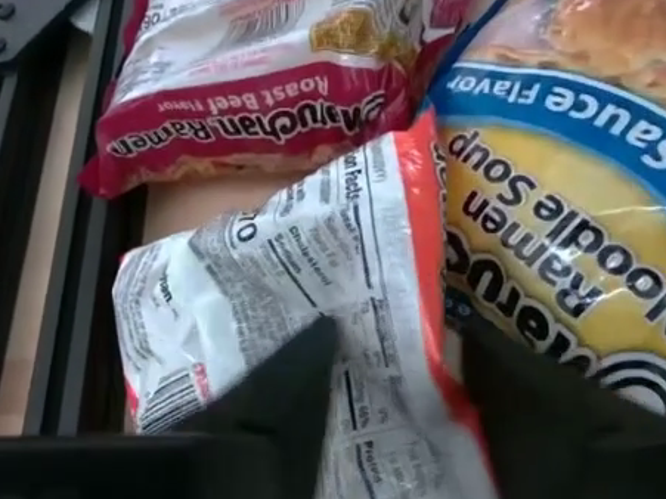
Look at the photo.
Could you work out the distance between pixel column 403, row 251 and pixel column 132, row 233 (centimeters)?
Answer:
Estimated: 12 cm.
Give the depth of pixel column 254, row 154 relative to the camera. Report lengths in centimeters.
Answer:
15 cm.
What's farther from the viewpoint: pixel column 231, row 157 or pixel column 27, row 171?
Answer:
Pixel column 27, row 171 lies farther out.
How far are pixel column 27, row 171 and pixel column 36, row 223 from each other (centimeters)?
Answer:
Roughly 2 cm.
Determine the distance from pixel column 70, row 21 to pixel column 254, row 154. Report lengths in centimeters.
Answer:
~14 cm
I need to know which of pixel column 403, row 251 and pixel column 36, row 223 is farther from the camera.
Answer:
pixel column 36, row 223
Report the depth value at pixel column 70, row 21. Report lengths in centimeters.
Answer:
Roughly 22 cm from the viewpoint.
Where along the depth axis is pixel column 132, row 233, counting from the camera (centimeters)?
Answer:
Somewhere near 18 cm.
